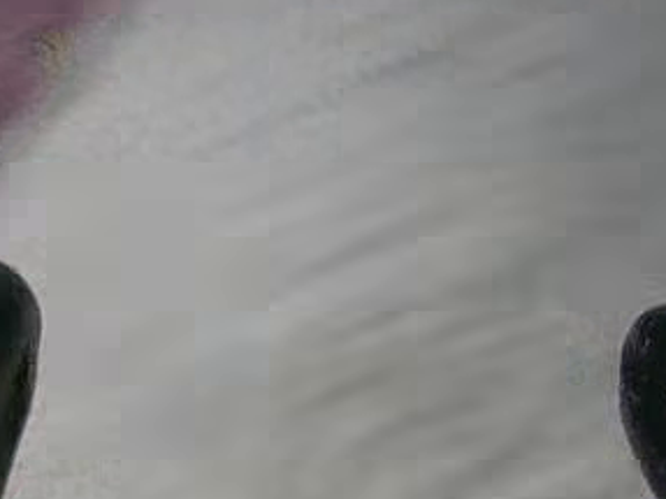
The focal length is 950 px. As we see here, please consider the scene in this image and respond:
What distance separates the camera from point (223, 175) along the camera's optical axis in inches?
29.50

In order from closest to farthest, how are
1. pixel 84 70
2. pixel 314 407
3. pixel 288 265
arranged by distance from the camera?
1. pixel 314 407
2. pixel 288 265
3. pixel 84 70

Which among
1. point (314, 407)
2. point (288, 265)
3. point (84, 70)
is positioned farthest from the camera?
point (84, 70)

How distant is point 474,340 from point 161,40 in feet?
1.703

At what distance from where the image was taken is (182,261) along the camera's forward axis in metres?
0.652

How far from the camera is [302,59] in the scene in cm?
92.3

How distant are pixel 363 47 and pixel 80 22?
28.3 cm

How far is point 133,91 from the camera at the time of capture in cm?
86.4

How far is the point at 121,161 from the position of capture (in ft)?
2.507

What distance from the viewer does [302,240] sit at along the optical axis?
67.5 cm

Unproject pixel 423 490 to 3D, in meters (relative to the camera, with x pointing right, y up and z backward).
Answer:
(0.046, -0.126, -0.493)

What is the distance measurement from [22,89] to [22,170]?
11.3 centimetres

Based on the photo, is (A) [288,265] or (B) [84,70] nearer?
(A) [288,265]

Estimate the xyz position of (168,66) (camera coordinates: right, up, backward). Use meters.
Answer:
(-0.160, 0.175, -0.905)

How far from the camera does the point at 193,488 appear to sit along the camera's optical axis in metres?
0.486

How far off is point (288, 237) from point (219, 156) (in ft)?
0.426

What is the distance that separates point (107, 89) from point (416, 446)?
1.645ft

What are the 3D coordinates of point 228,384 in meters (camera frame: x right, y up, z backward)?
(-0.062, -0.080, -0.552)

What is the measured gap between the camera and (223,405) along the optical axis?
0.537 meters

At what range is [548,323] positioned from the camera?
2.000 feet

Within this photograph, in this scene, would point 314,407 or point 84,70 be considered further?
point 84,70

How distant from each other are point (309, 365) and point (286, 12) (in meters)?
0.550
